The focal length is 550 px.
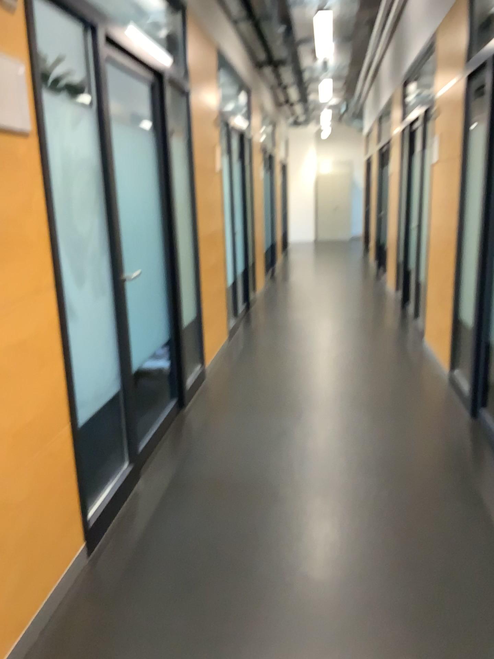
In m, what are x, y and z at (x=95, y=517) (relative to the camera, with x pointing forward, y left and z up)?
(2.28, 0.63, -0.78)

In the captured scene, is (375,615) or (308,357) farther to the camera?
(308,357)

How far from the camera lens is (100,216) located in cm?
242

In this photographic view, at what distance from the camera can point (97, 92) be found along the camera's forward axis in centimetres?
233

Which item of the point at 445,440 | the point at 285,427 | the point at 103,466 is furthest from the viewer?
the point at 285,427

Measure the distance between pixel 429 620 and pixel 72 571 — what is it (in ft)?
4.17

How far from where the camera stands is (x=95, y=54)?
89.1 inches

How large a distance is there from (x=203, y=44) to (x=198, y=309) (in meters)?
1.93

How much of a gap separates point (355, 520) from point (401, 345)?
9.00 ft

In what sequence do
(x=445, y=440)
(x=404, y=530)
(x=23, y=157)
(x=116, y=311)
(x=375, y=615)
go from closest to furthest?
(x=23, y=157)
(x=375, y=615)
(x=404, y=530)
(x=116, y=311)
(x=445, y=440)

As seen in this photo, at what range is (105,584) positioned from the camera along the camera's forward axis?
2.03 meters

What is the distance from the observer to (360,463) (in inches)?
112

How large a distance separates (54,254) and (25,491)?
781 mm

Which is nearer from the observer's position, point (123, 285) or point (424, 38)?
point (123, 285)

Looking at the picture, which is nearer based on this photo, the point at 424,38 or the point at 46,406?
the point at 46,406

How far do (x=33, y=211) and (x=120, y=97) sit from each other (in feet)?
8.27

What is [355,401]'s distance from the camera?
3.67m

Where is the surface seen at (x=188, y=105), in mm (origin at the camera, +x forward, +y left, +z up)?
(3836, 417, 1536)

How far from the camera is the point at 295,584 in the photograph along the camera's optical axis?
1995mm

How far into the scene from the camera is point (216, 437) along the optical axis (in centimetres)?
319

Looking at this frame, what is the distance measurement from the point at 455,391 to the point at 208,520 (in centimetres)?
204

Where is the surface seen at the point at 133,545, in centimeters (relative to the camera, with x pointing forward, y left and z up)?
(224, 46, -88)

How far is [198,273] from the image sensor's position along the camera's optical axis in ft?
13.5
